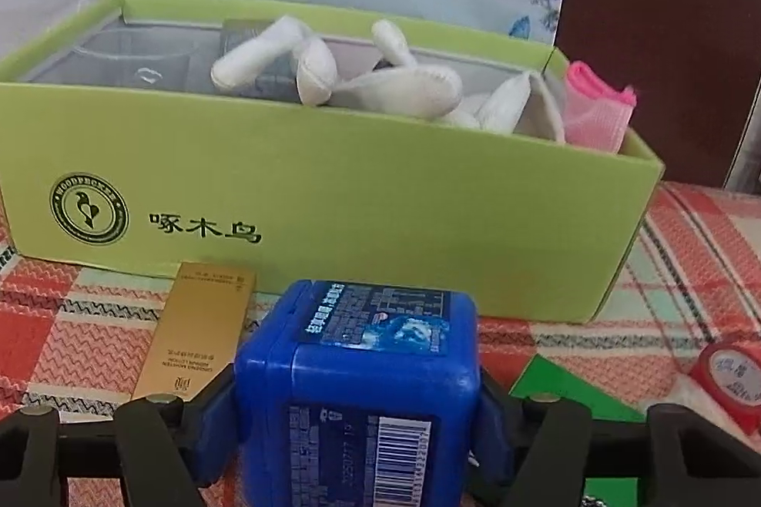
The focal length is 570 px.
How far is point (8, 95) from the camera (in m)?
0.189
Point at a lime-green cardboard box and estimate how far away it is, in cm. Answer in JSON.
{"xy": [127, 179], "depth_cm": 21.1}
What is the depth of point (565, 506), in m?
0.066
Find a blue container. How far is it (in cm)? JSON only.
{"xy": [358, 384], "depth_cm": 11.6}
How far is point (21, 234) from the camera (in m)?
0.229
